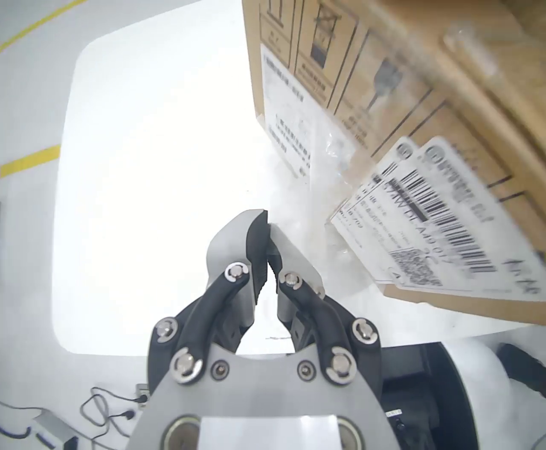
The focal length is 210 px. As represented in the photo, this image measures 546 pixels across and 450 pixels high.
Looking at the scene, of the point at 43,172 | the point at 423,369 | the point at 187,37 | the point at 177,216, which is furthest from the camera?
the point at 43,172

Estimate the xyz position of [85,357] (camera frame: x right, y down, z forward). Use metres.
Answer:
(-0.864, 0.625, 0.901)

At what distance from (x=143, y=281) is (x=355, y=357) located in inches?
11.76

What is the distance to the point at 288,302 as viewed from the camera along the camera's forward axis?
84mm

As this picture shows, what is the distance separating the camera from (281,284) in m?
0.09

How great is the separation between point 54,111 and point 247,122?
1.70 meters

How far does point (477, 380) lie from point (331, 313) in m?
0.67

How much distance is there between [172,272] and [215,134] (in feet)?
0.68

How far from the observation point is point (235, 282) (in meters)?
0.08

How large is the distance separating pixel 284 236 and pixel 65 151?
1.495 ft

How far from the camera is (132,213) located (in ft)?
0.99

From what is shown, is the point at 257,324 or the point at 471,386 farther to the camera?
the point at 471,386

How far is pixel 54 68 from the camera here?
1.26 meters

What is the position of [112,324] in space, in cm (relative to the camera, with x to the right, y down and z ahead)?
(-22.0, 14.0, 28.0)

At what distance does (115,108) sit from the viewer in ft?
1.10

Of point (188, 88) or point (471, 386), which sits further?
point (471, 386)

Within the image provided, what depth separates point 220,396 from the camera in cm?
5.4

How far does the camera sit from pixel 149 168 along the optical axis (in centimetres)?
30.8

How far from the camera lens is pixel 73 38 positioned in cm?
128.7

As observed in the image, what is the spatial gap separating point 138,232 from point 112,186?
0.305 ft

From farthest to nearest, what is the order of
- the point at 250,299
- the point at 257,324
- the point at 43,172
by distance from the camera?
the point at 43,172, the point at 257,324, the point at 250,299

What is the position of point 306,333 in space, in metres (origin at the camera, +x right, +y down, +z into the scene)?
(0.016, 0.041, 0.077)

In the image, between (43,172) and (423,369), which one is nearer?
(423,369)
